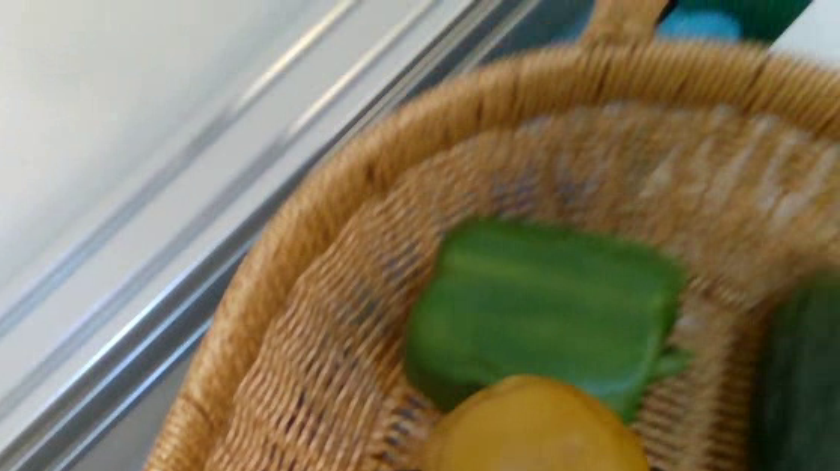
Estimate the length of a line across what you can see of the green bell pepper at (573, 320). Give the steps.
True size ~ 7.8 cm
Edges: (411, 311), (673, 326)
Apparent size = sqrt((673 - 411)**2 + (326 - 311)**2) = 262 px
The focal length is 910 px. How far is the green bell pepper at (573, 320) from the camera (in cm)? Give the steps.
Distance from the camera = focal length * true size / apparent size = 910 * 7.8 / 262 = 27.1 cm
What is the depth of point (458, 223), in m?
0.299
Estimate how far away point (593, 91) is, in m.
0.306
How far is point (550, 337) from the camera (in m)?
0.271
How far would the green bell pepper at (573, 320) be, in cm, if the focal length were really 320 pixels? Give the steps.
Distance from the camera = focal length * true size / apparent size = 320 * 7.8 / 262 = 9.5 cm
